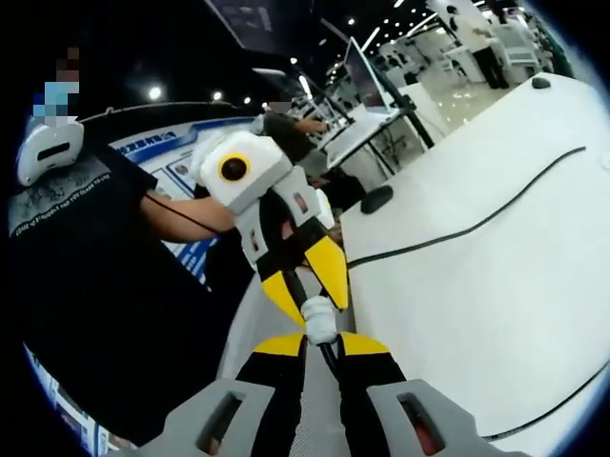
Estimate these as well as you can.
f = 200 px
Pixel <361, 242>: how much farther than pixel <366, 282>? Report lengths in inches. About 3.7 inches further away.
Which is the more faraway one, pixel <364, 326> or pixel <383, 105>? Looks like pixel <383, 105>.
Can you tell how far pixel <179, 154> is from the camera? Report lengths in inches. Its depth is about 61.6 inches.
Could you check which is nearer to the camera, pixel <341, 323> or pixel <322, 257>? Pixel <322, 257>, by the look of it.
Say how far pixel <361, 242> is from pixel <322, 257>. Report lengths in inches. That's roughly 12.4 inches.
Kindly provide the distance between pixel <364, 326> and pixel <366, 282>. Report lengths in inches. Estimated: 3.5 inches.
